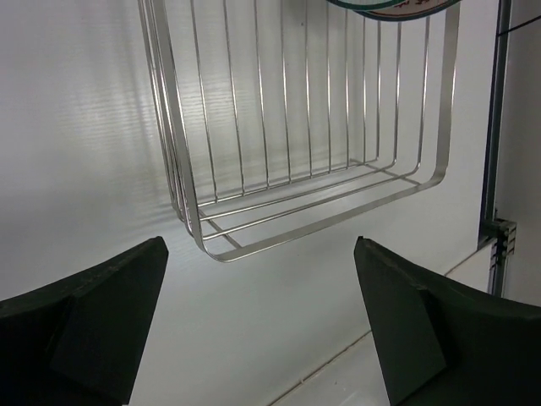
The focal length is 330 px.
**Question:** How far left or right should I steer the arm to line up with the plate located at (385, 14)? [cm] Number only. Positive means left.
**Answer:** -11.2

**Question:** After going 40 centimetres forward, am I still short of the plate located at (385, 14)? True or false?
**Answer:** False

